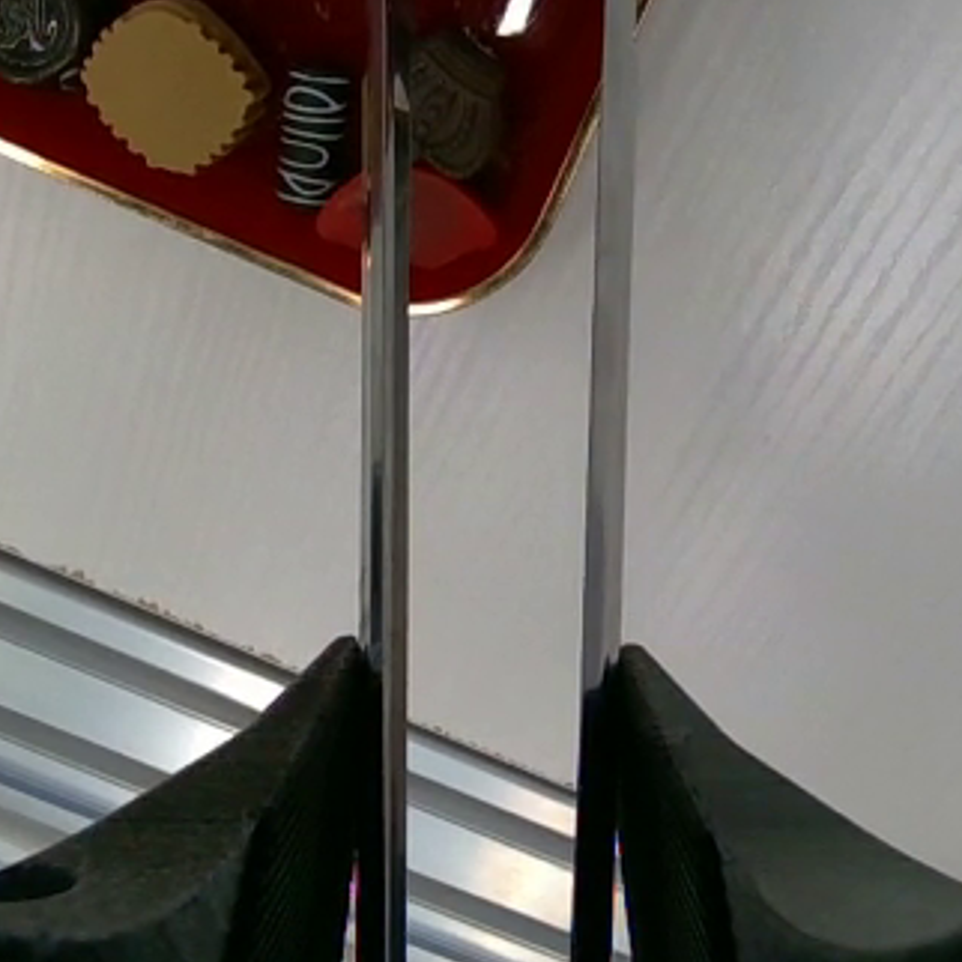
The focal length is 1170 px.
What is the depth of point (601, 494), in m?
0.25
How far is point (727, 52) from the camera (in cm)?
21.5
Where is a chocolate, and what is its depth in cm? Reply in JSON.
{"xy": [455, 79], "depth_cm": 20.5}
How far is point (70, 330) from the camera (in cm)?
24.8
